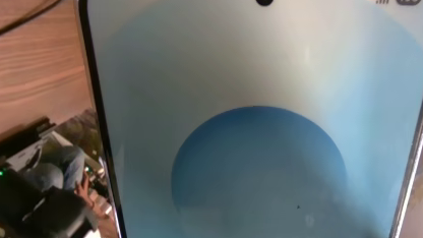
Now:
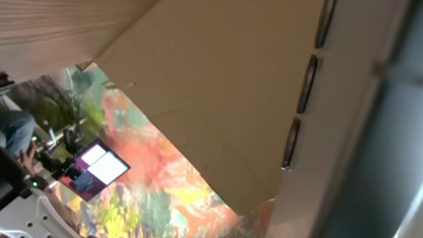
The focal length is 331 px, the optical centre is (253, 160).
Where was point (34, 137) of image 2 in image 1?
[86, 168]
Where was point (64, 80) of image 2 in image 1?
hidden
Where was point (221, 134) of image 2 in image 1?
hidden
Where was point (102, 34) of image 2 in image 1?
hidden
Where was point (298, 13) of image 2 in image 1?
hidden
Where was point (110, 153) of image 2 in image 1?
hidden
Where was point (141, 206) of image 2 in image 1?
hidden
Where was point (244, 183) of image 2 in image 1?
hidden
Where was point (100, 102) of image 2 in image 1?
hidden
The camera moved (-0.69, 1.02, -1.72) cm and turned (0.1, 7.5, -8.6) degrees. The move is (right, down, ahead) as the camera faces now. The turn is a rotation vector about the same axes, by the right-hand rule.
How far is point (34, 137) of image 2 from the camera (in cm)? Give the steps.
In image 1: (86, 168)
Lens distortion: small
Without the rotation = (86, 168) rotated by (-0.1, -7.5, 8.6) degrees = (28, 139)
Shift in x = 28 - 34 = -6 px, too small to triangulate
Estimated depth ~ 183.5 cm
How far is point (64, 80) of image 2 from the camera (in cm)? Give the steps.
In image 1: hidden, so can't triangulate
Estimated depth ~ 209.4 cm
